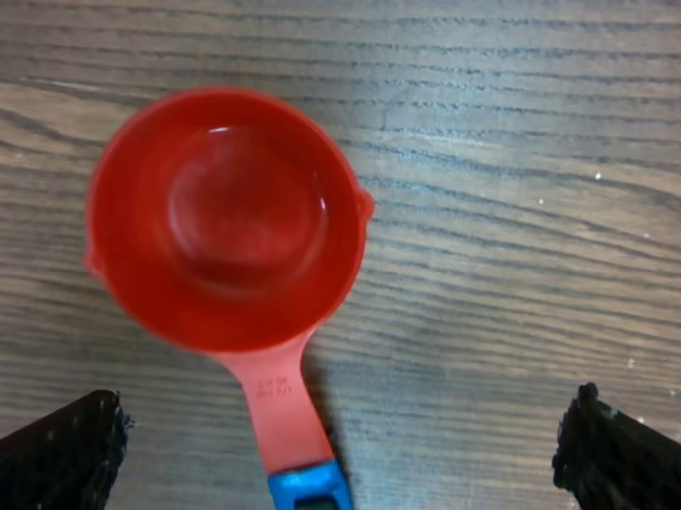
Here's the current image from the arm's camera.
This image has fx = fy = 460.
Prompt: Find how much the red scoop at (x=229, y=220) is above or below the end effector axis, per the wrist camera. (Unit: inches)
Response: 0.9 inches up.

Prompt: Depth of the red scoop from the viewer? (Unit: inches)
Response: 5.3 inches.

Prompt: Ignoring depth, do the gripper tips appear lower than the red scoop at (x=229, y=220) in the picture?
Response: Yes.

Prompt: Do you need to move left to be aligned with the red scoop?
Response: Yes.

